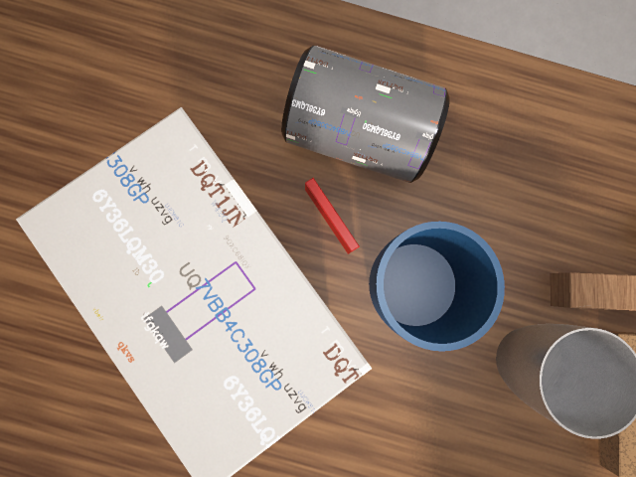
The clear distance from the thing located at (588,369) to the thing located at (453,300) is 1.3 inches.
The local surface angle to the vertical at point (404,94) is 76 deg.
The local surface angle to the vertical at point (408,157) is 40 deg.
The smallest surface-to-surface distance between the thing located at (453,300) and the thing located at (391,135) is 1.4 inches.
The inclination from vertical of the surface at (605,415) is 1 deg.
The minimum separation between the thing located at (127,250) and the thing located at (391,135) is 2.3 inches.
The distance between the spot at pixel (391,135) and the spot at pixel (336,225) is 3.1 inches.
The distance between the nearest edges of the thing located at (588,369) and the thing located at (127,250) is 5.2 inches.
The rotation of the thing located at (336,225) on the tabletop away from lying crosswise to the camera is 57 deg.
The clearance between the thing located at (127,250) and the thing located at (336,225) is 1.6 inches.
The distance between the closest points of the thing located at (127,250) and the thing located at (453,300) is 1.2 inches.
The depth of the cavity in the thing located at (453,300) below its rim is 2.7 inches.
